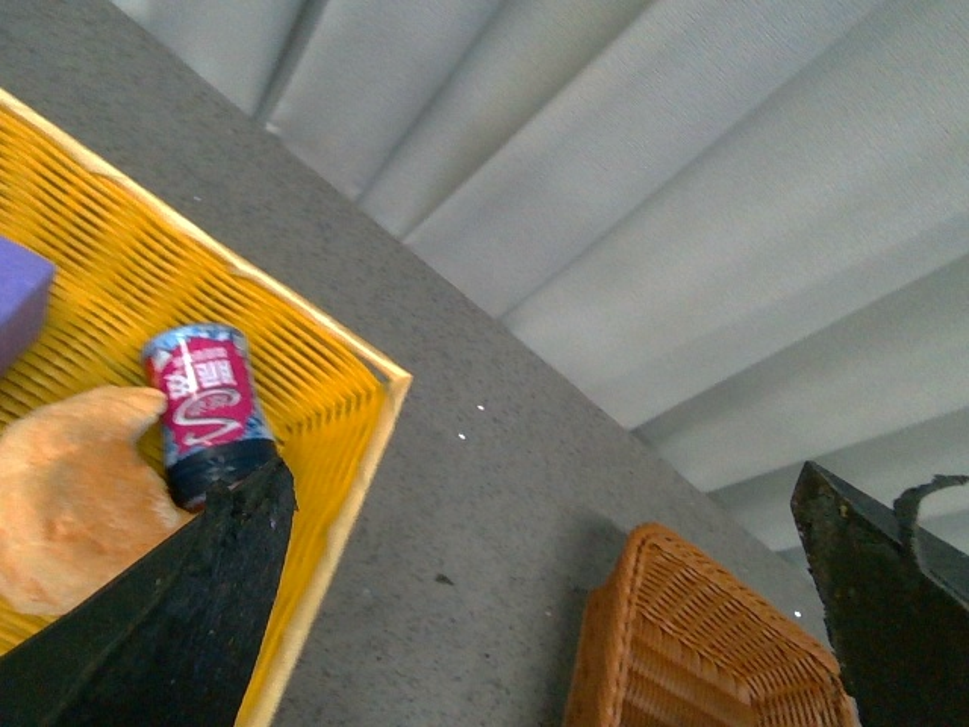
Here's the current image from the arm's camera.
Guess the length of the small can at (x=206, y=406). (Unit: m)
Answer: I make the small can at (x=206, y=406) about 0.073 m.
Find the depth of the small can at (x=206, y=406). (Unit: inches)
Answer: Approximately 10.4 in.
